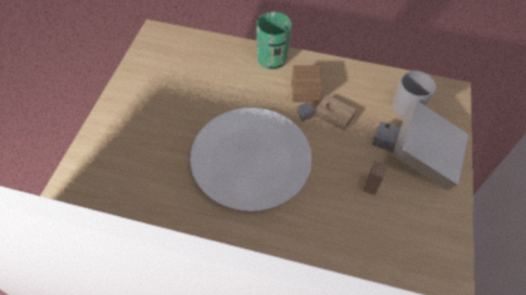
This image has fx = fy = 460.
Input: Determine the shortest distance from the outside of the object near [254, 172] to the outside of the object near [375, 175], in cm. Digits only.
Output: 11.5
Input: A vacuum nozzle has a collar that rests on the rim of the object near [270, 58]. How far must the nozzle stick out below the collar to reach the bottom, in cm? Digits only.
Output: 11.0
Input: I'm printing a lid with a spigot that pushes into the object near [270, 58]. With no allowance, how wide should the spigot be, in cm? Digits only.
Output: 7.6
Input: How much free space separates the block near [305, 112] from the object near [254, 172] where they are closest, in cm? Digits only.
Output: 3.1
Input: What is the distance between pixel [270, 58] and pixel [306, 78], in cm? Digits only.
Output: 11.6
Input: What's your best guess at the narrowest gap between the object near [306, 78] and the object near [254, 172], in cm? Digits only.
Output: 6.1
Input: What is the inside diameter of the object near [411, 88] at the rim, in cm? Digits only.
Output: 7.1
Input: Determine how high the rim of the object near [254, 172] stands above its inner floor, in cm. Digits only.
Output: 2.0
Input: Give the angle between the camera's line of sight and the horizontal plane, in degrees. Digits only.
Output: 57
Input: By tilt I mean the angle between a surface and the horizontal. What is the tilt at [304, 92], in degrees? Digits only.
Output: 89
